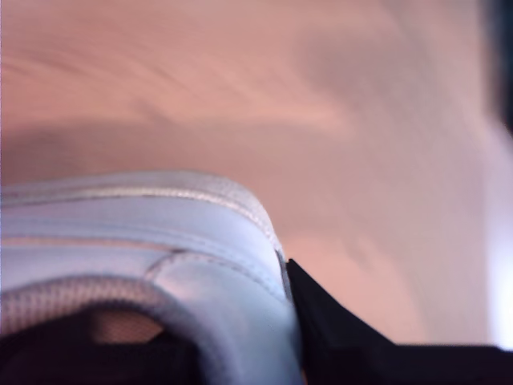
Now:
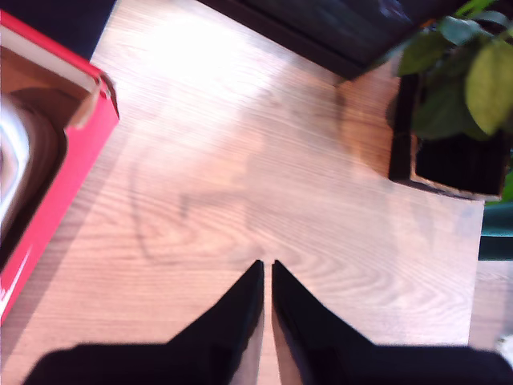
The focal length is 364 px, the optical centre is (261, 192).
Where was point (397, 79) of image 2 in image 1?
out of view
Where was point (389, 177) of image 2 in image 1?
out of view
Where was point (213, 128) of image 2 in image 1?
out of view
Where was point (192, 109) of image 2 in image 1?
out of view
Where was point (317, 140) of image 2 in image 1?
out of view
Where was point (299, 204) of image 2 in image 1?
[235, 37]
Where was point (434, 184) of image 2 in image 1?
out of view
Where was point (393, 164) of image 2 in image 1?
out of view
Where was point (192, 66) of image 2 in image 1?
out of view
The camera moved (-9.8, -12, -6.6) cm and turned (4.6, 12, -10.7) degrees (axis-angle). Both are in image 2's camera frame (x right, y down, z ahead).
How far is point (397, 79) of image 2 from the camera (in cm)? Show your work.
Same point in image 1: out of view, so can't triangulate
Depth by eye ~ 40.5 cm
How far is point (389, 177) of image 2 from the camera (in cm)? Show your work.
Same point in image 1: out of view, so can't triangulate
Depth by eye ~ 39.3 cm
